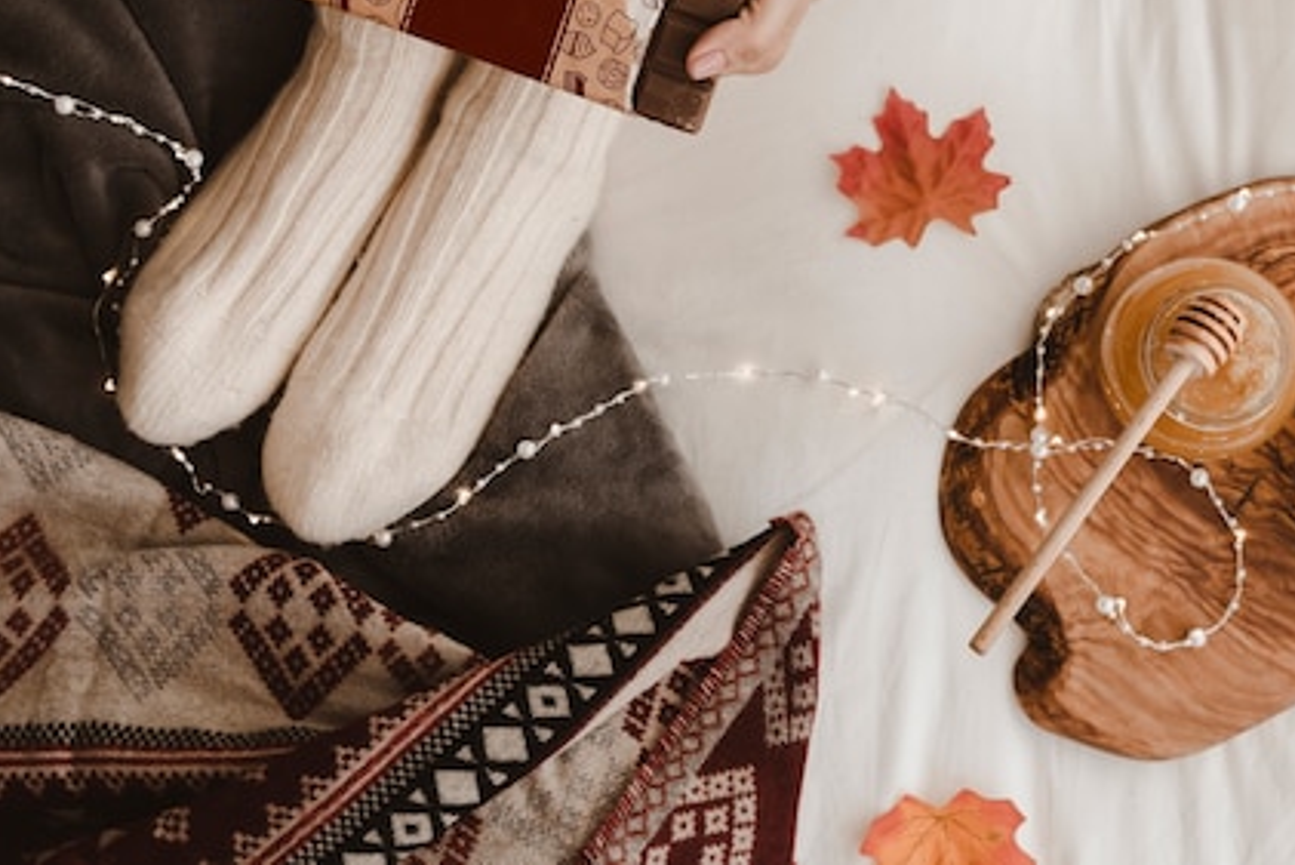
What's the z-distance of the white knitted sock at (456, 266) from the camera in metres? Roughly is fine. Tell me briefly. The white knitted sock at (456, 266) sits about 1.00 m away.
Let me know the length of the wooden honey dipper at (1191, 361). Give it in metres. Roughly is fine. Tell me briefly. Maybe 0.16 m.
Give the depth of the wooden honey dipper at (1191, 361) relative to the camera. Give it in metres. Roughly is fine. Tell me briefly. Its depth is about 0.94 m.
